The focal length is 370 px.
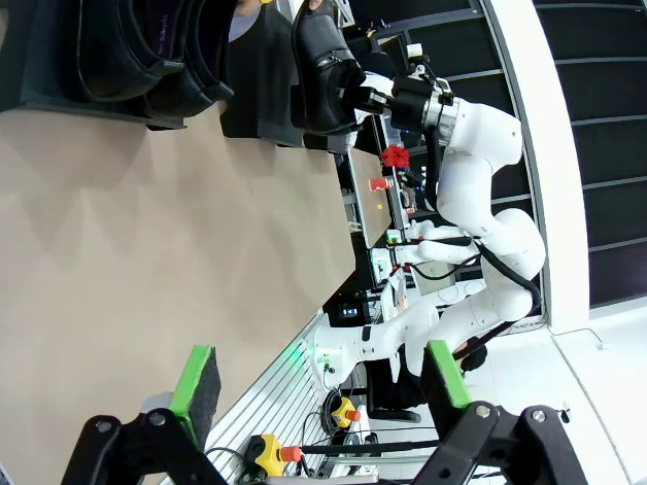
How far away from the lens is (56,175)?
0.920 ft

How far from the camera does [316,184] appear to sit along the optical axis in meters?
1.035

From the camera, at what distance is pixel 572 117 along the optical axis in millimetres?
3639

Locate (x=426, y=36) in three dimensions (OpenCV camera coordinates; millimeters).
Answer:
(1333, -2688, 4240)

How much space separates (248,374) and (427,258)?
5.912 ft

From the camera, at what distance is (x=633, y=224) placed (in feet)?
11.747

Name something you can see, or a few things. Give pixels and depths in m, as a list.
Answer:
- bare table (149, 254): 0.394 m

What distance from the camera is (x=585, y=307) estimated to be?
12.697ft

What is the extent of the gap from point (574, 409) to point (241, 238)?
3436 millimetres

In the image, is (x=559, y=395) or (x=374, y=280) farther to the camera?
(x=559, y=395)

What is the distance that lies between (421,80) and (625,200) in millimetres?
4707

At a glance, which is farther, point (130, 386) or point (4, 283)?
point (130, 386)

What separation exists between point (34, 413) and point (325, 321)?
107.5 cm

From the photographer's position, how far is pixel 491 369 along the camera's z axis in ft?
12.043

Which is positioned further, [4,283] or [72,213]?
[72,213]

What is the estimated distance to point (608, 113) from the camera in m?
3.430

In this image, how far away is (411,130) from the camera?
0.606 meters

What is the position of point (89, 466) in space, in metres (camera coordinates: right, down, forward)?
(-0.062, 0.059, 0.072)
